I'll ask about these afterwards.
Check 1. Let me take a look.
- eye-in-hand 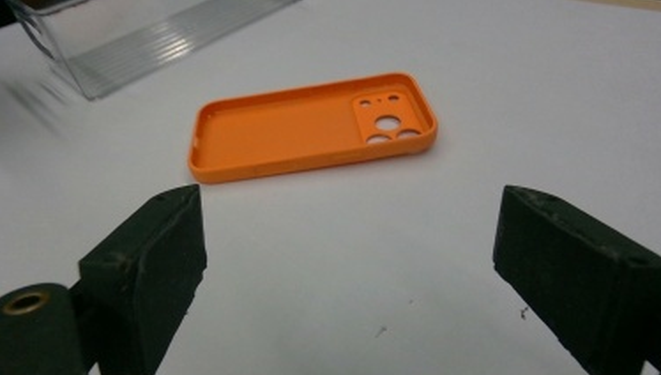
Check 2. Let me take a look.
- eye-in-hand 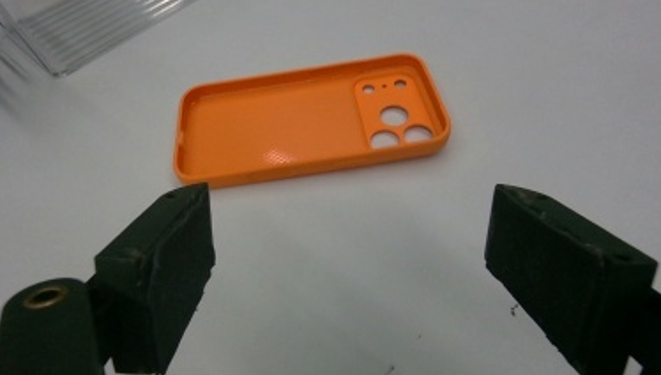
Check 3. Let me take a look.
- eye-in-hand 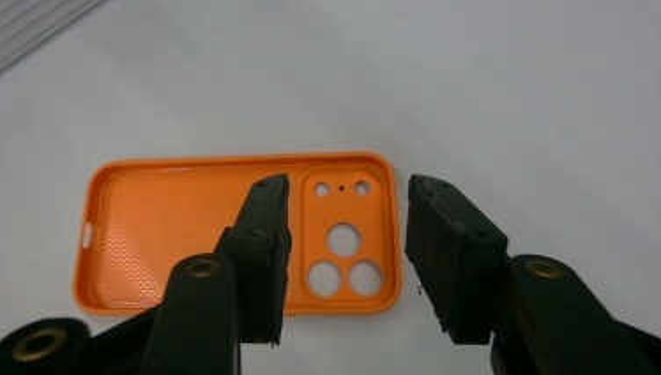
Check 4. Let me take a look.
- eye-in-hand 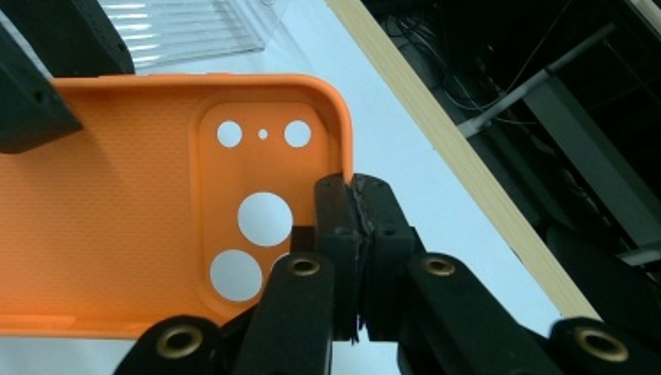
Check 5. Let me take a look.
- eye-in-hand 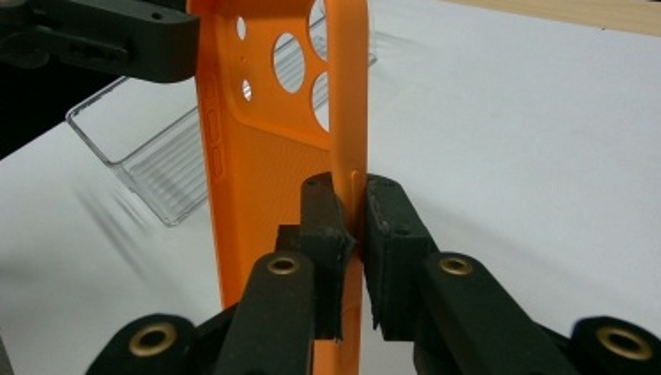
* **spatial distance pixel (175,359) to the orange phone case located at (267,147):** 7.1 centimeters.
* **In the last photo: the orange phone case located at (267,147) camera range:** 11.3 centimeters.
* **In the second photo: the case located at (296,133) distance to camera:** 22.7 centimeters.
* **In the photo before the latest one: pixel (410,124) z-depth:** 40.3 centimeters.
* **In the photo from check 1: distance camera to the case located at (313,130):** 25.7 centimeters.
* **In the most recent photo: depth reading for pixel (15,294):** 27.6 centimeters.
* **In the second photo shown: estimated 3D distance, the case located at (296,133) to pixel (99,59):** 16.9 centimeters.
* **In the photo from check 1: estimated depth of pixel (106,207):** 22.1 centimeters.
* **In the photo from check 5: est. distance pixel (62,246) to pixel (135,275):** 8.2 centimeters.
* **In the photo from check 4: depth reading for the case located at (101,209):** 9.9 centimeters.
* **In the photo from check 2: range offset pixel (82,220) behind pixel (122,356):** 13.7 centimeters.
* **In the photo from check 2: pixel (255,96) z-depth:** 24.5 centimeters.
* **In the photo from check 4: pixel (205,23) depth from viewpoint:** 32.0 centimeters.
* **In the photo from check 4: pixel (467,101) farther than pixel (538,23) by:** 23.5 centimeters.
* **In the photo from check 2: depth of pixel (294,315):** 17.1 centimeters.
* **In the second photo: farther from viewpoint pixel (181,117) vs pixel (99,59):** Pixel (99,59).
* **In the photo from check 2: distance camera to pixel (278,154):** 21.8 centimeters.
